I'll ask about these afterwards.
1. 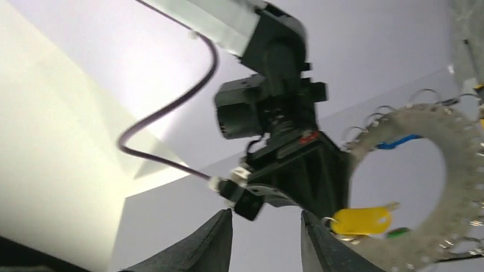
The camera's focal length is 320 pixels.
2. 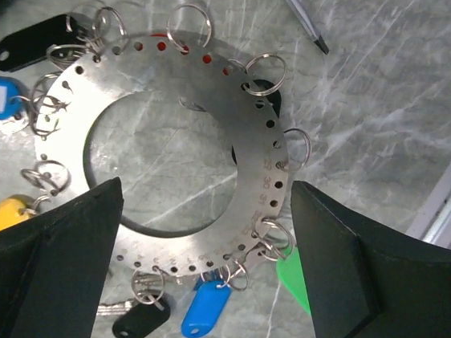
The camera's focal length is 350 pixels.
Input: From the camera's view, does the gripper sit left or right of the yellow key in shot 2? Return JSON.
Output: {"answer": "right"}
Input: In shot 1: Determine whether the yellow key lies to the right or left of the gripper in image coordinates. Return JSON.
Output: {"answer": "right"}
